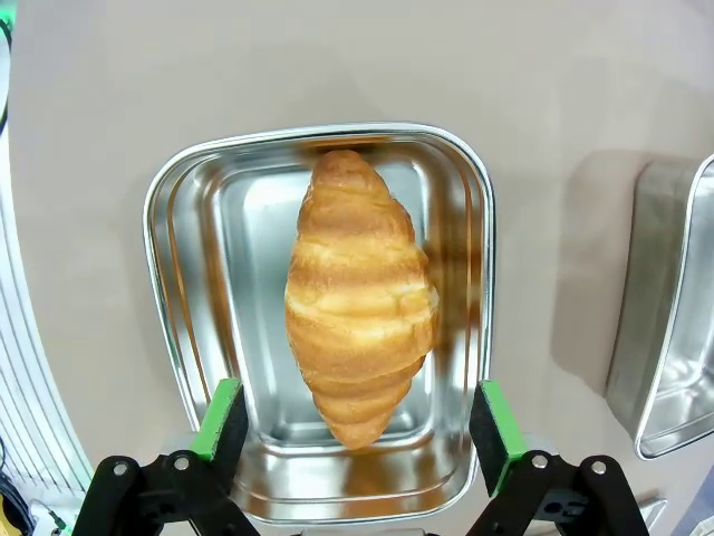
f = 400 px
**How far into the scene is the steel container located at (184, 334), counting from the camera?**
It's 6.1 inches away.

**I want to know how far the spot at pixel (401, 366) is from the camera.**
Depth: 6.5 inches.

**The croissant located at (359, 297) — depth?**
I'd estimate 5.9 inches.

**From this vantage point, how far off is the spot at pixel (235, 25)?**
6.4 inches from the camera.

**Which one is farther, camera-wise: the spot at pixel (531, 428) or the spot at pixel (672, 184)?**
The spot at pixel (531, 428), I'd say.

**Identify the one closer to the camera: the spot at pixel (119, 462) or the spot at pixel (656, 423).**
I'd say the spot at pixel (119, 462).

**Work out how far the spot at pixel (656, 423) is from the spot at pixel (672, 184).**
Best guess: 6.7 inches.

